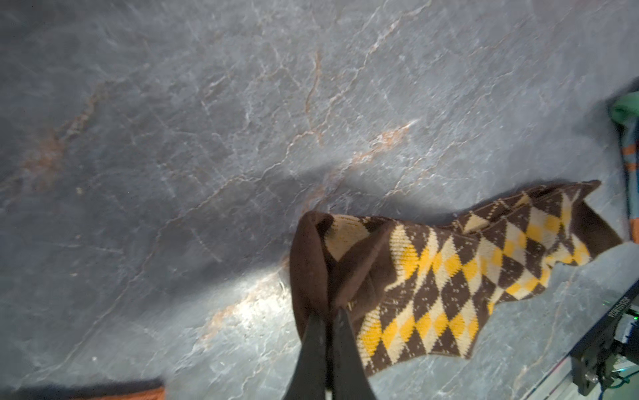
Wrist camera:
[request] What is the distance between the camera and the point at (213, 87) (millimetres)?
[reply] Roughly 106mm.
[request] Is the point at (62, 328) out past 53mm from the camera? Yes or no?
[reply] yes
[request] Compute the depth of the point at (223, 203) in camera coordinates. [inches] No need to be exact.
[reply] 5in.
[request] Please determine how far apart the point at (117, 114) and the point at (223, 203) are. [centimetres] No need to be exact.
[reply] I'd say 5cm.
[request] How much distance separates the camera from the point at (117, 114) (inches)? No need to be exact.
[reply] Around 4in.
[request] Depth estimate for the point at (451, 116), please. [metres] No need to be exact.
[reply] Close to 0.16m.
